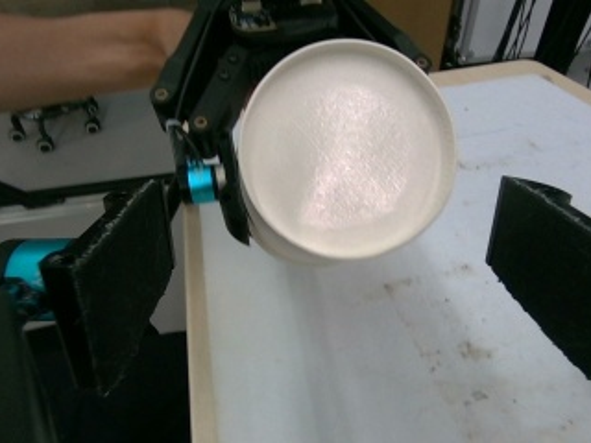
Nearer to camera: the spot at (178, 100), or the spot at (481, 244)?
the spot at (178, 100)
How far apart are the spot at (481, 244) and the spot at (209, 30) in real space, point to point?
11.0 inches
Looking at this photo, what's the depth of the spot at (344, 375)?
10.5 inches
